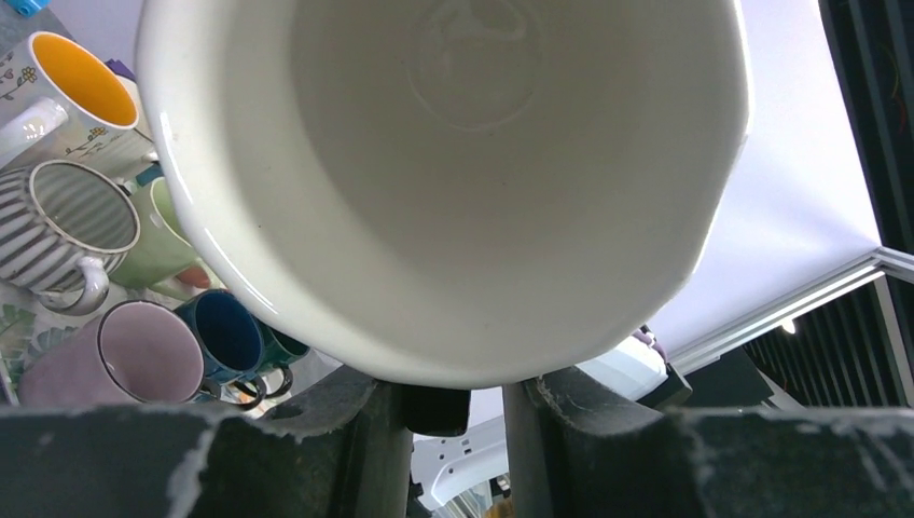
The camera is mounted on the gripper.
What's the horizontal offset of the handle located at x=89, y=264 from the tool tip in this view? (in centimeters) 28.6 to the left
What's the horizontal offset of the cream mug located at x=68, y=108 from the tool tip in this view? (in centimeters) 30.2 to the left
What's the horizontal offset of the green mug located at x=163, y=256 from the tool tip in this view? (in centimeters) 28.5 to the left
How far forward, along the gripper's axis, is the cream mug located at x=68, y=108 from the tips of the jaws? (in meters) 0.237
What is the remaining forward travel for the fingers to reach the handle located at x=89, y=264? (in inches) 5.7
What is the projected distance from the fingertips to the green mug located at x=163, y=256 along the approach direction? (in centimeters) 20.5
